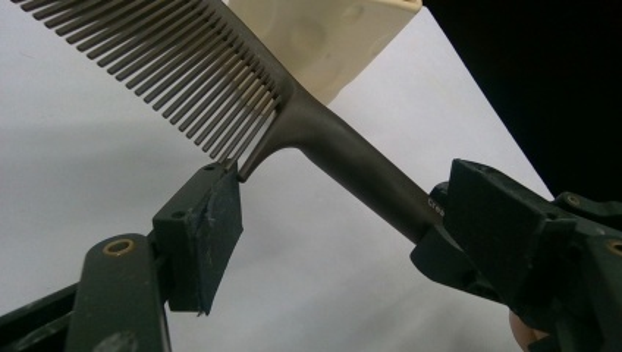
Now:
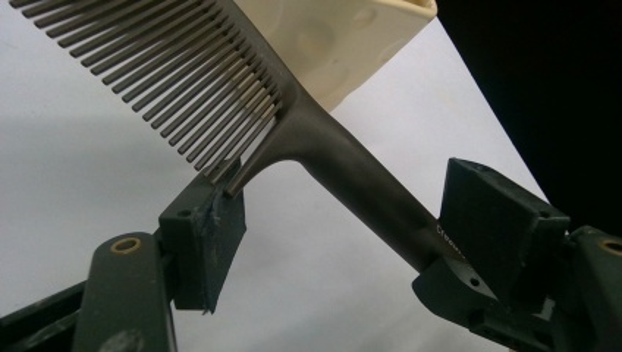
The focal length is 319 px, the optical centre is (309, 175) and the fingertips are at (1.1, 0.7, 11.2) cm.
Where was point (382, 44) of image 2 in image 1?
[371, 38]
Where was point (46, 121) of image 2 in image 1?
[63, 123]
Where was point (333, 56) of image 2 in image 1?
[326, 51]
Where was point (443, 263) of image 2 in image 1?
[436, 231]
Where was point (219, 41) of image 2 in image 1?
[220, 45]
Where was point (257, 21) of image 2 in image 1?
[253, 23]
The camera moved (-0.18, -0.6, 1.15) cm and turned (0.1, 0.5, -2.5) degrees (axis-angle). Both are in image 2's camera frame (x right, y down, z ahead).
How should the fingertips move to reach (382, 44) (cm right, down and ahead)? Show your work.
Same point in image 1: (371, 38)
Lens distortion: small
Corrected for the turn = (371, 38) rotated by (-0.1, -0.5, 2.5) degrees = (374, 42)
Disparity in x = 374 - 382 = -8 px, too small to triangulate
Depth by eye ≈ 17.2 cm
Right of the camera = (x - centre x) · depth / focal length = (382 - 309) · 17.2 / 319 = 3.9 cm
Down from the camera = (y - centre y) · depth / focal length = (44 - 175) · 17.2 / 319 = -7.1 cm
Offset = (right, down, depth) - fingertips = (3.9, -7.1, 17.2) - (1.1, 0.7, 11.2) = (2.8, -7.8, 6.0) cm
Between the fingers? no
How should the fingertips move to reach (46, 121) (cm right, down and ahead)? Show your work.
Same point in image 1: (63, 123)
Lens distortion: small
Corrected for the turn = (63, 123) rotated by (-0.1, -0.5, 2.5) degrees = (61, 112)
Disparity in x = 61 - 46 = 15 px
Pixels from centre = 61 - 309 = -248 px
Depth = (focal length · move right - pixels from centre · move ahead) / disparity = (319 · (-0.18) - (-248) · 1.15) / 15 = (-57.42 - (-285.2)) / 15 = 227.78 / 15 = 15.2 cm
Right of the camera ≈ -12.7 cm
Down from the camera ≈ -2.6 cm
Offset = (right, down, depth) - fingertips = (-12.7, -2.6, 15.2) - (1.1, 0.7, 11.2) = (-13.8, -3.3, 4.0) cm
Between the fingers? no
